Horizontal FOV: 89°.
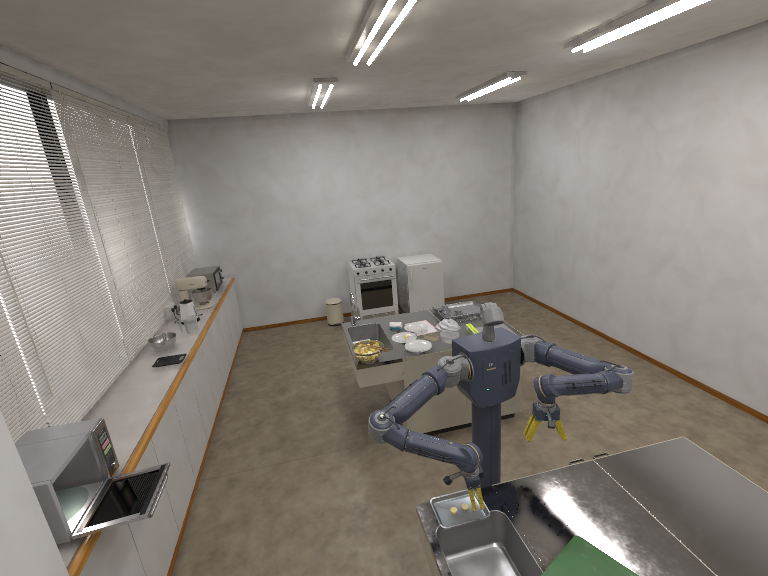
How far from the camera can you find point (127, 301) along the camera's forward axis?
3.25 metres

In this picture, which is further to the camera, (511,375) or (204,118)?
(204,118)

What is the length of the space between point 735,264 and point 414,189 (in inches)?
152.19

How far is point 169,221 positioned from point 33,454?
3452 millimetres

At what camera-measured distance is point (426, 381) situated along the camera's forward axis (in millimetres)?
1718

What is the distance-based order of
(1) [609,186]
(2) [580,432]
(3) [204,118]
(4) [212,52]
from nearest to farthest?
1. (4) [212,52]
2. (2) [580,432]
3. (1) [609,186]
4. (3) [204,118]

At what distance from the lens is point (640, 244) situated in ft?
13.56

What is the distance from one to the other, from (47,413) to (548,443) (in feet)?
10.95

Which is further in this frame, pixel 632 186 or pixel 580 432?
pixel 632 186

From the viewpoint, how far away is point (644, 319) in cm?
421.4

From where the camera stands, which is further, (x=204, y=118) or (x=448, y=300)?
(x=448, y=300)

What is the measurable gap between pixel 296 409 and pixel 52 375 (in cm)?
207.4

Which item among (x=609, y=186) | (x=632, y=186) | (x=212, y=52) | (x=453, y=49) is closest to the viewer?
(x=212, y=52)

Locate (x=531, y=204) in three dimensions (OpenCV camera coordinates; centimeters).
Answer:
(222.1, -125.7, 593.2)

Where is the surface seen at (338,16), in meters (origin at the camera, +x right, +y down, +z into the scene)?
(-0.245, -1.461, 2.120)

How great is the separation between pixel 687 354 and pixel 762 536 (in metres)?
2.80

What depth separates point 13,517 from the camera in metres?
1.22

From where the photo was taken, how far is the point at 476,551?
166.0cm

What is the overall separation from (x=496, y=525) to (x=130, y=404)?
231.8cm

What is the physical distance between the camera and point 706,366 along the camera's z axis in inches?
142.31

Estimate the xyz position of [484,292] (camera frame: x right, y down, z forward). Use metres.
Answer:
(1.706, 0.076, 6.689)

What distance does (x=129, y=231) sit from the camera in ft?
11.39

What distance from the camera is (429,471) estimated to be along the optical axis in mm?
2963
